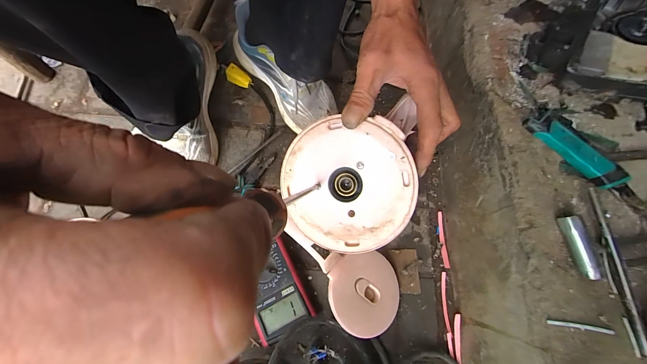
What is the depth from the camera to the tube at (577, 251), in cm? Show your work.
Edges: (568, 216), (595, 280)
Real size across the line of sight ≈ 7.6 cm
Apparent size = sqrt((595 - 568)^2 + (280 - 216)^2) = 69 px
Focal length ≈ 280 px
Depth = focal length * real size / apparent size = 280 * 7.6 / 69 = 30.8 cm
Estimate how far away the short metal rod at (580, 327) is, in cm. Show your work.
Edges: (545, 320), (614, 332)
Real size across the line of sight ≈ 7.0 cm
Apparent size = sqrt((614 - 545)^2 + (332 - 320)^2) = 70 px
Depth = focal length * real size / apparent size = 280 * 7.0 / 70 = 28.0 cm
